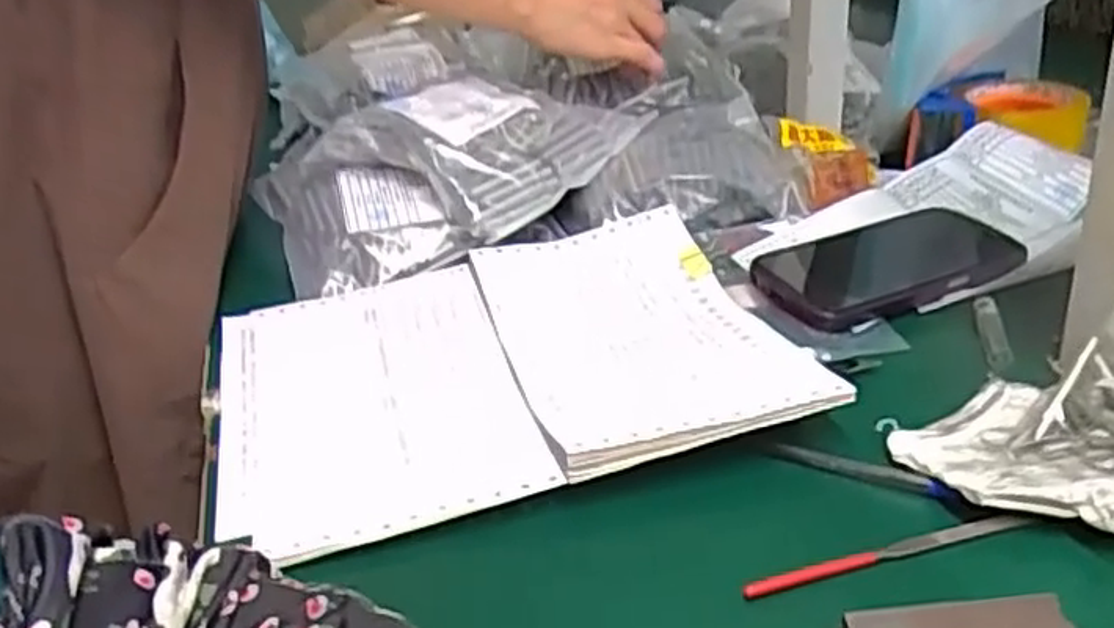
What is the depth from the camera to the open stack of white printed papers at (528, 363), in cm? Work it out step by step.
Edge pixels: (220, 539), (840, 375)
Actual size across the line of sight ≈ 34.2 cm
Size in the image = √((840 − 220)² + (539 − 375)²) = 641 px
Focal length ≈ 1010 px
Distance = focal length × actual size ÷ size in the image = 1010 × 34.2 ÷ 641 = 53.9 cm
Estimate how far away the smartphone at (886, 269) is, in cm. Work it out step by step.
Edge pixels: (771, 301), (1007, 234)
Actual size across the line of sight ≈ 15.0 cm
Size in the image = √((1007 − 771)² + (301 − 234)²) = 245 px
Distance = focal length × actual size ÷ size in the image = 1010 × 15.0 ÷ 245 = 61.8 cm
